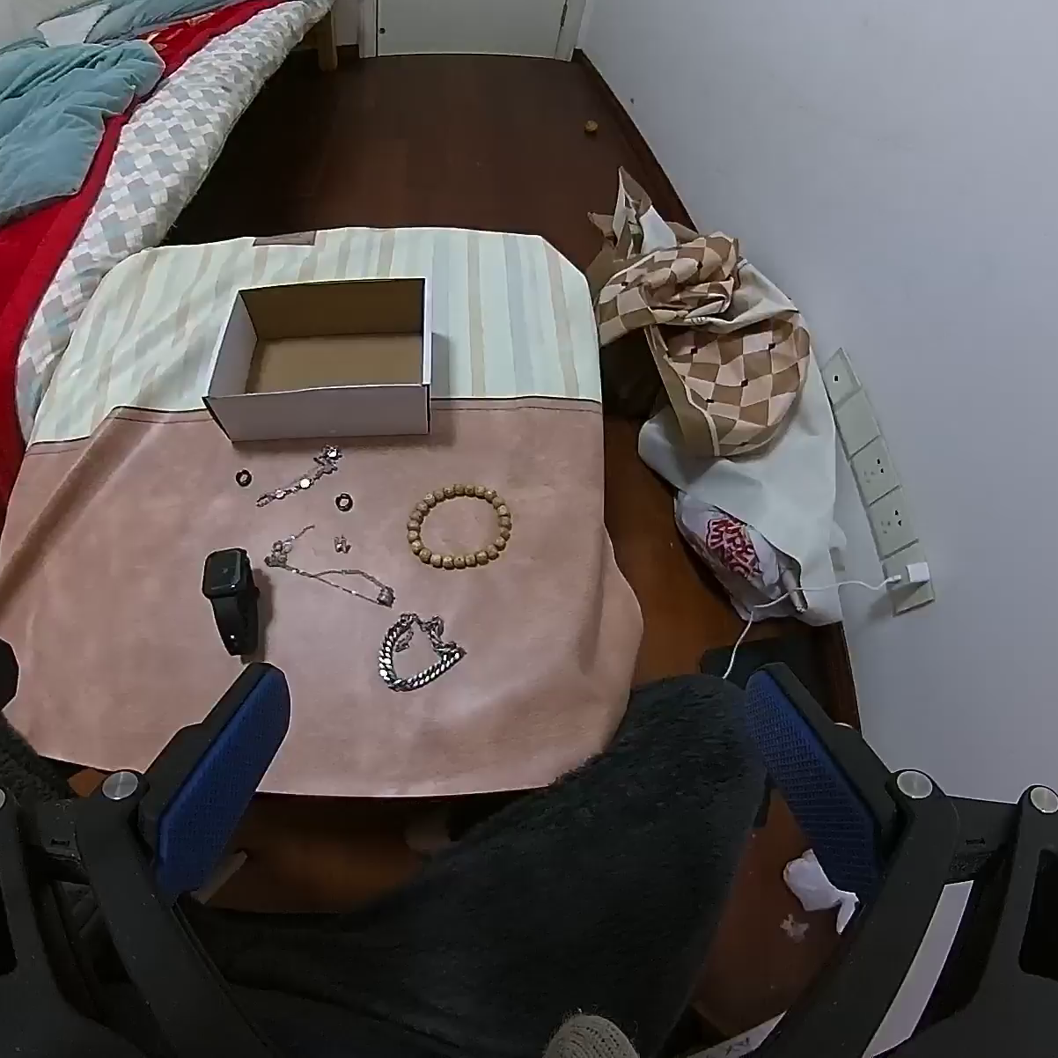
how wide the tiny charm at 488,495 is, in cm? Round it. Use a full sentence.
To fit around the tiny charm at 488,495, the fingers should spread 8 centimeters.
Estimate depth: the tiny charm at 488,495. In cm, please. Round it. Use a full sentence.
From the viewpoint of this photo, the tiny charm at 488,495 is 43 centimeters away.
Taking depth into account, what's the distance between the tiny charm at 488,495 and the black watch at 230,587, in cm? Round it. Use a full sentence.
As the crow flies, the tiny charm at 488,495 to the black watch at 230,587 is 21 centimeters.
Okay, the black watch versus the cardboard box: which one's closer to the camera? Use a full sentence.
Between the cardboard box and the black watch, the nearer to the camera turns out to be the black watch.
